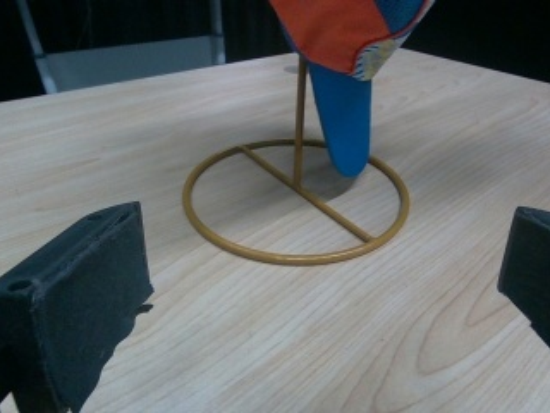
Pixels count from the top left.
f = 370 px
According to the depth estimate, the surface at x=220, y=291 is 19.2 centimetres from the camera.
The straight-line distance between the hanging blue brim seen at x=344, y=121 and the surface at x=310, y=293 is 10.6 centimetres.
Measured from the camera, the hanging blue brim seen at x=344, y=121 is 22.6 centimetres away.
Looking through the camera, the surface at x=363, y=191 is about 26.9 centimetres away.
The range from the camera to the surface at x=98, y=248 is 7.2 centimetres.
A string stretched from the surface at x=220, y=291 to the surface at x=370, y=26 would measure 15.4 centimetres.
